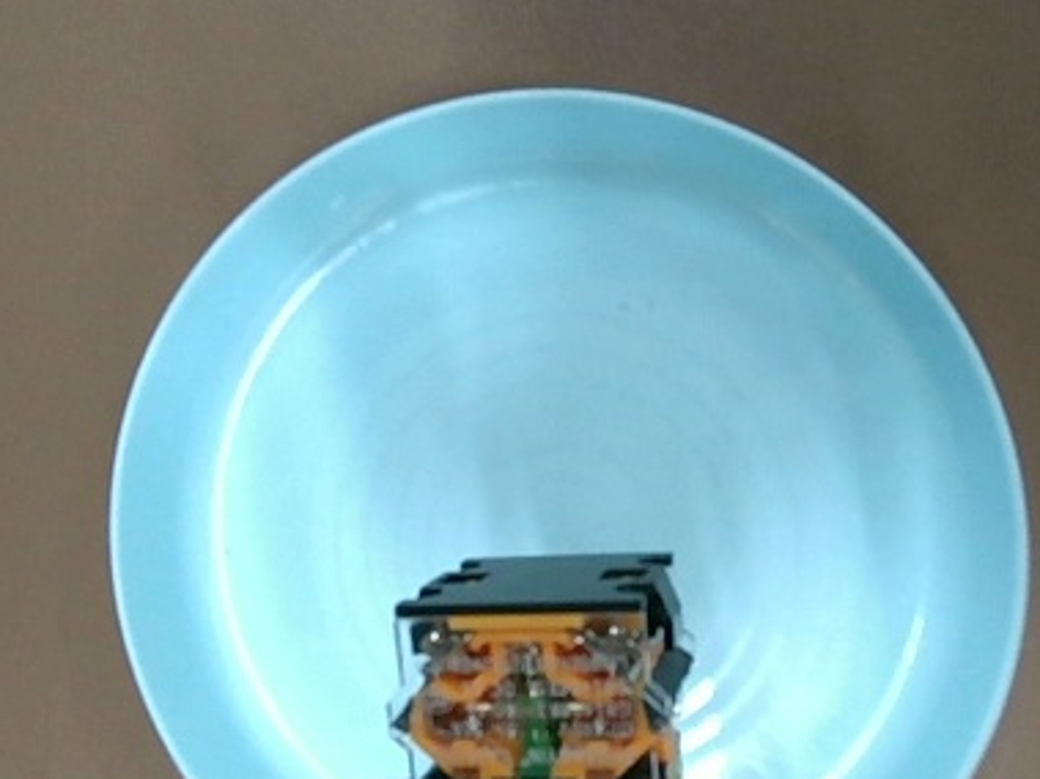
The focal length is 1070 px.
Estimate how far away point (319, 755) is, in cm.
23.6
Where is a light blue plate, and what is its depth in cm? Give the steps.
Pixel: (525, 322)
Opposite edges: (116, 472), (1021, 512)
Span in pixels = √((1021 - 116)² + (512 - 472)²) = 906 px
Actual span ≈ 18.3 cm
Depth = focal length × actual span / span in pixels = 1070 × 18.3 / 906 = 21.6 cm
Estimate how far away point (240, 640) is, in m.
0.235
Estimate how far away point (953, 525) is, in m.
0.213
